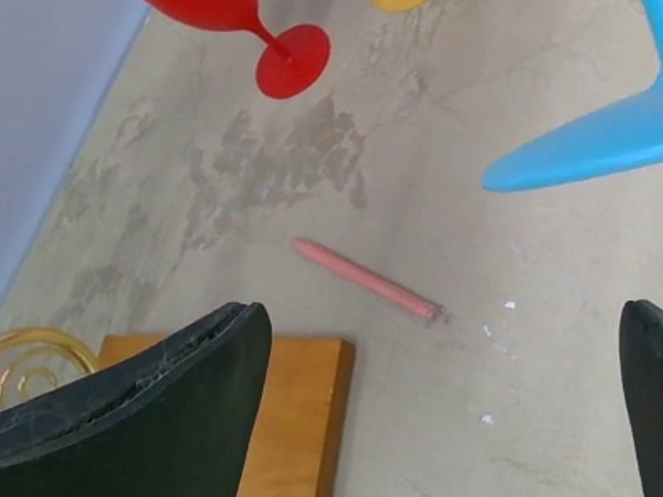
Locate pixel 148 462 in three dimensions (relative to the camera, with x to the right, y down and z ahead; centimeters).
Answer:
(-2.3, 2.8, 10.4)

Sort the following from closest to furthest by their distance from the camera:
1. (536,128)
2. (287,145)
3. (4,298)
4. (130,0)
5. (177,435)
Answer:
(177,435) < (536,128) < (287,145) < (4,298) < (130,0)

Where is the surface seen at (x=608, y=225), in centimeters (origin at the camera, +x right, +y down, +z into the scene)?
(17.3, -1.3, 43.0)

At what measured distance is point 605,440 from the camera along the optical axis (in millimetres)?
388

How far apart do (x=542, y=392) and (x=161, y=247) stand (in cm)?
34.7

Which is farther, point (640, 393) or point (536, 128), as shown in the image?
point (536, 128)

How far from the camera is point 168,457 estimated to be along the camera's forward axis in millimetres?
109

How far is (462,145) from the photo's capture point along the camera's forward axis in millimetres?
510

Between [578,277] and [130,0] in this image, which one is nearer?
[578,277]

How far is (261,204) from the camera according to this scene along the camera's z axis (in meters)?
0.590

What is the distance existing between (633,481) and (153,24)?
621 millimetres

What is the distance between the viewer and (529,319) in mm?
437

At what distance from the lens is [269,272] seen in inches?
22.08

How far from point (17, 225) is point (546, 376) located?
21.04 inches

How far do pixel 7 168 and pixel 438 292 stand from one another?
1.480 feet

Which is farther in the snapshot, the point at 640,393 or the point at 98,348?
the point at 98,348

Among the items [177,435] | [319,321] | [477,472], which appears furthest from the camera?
[319,321]

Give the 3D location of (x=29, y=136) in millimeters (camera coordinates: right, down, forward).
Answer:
(-275, -106, 735)

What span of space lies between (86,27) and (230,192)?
0.278 m

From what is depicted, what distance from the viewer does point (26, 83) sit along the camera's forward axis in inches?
28.51

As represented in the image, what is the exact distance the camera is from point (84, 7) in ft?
2.478

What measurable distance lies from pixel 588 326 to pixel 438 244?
0.395ft

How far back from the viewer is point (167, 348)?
122mm
